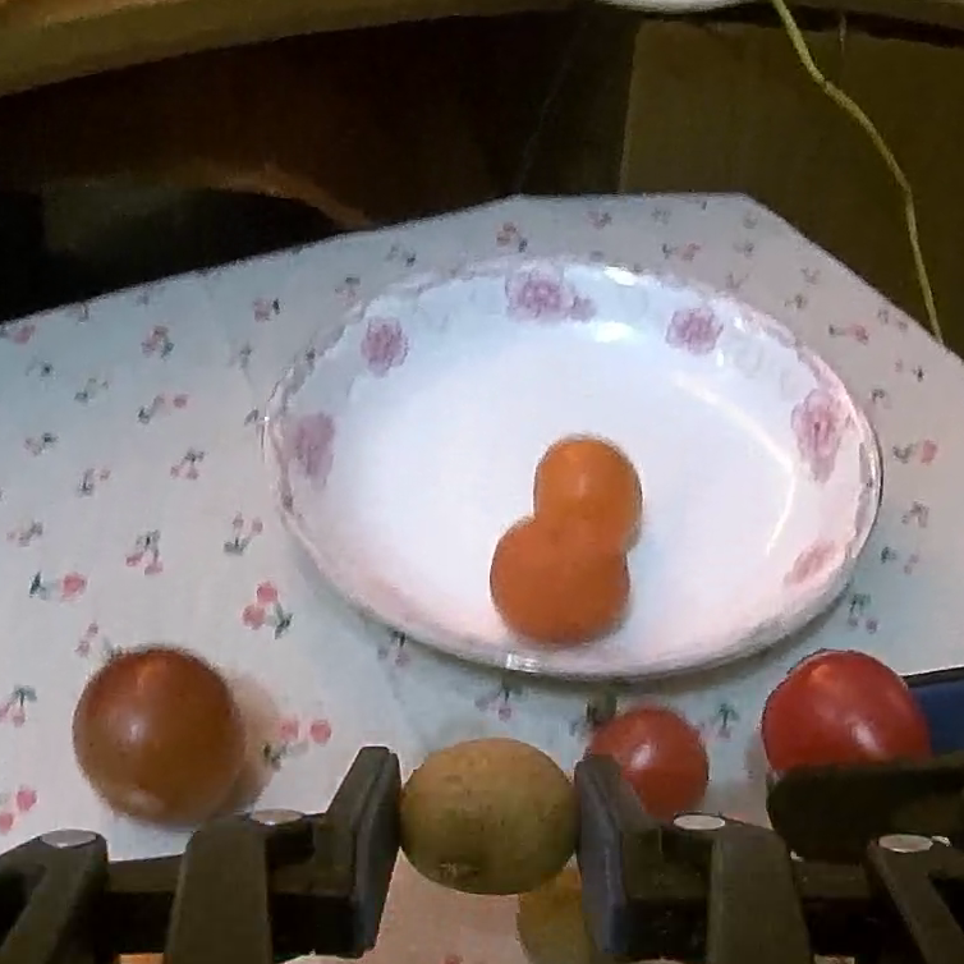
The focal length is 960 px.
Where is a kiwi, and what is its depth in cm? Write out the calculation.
Position in the image: (490, 816)
Edges: (489, 739), (489, 894)
Size in pixels = 894 − 739 = 155 px
Physical size ≈ 2.3 cm
Depth = focal length × physical size / size in pixels = 960 × 2.3 / 155 = 14.2 cm
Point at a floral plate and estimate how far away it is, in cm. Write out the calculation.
Position in the image: (412, 435)
Edges: (270, 404), (868, 535)
Size in pixels = √((868 − 270)² + (535 − 404)²) = 612 px
Physical size ≈ 17.1 cm
Depth = focal length × physical size / size in pixels = 960 × 17.1 / 612 = 26.8 cm
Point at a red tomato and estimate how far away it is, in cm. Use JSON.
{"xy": [646, 740], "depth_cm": 20.6}
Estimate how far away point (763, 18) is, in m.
0.398
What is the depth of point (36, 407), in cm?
31.8
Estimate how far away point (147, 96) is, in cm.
39.9
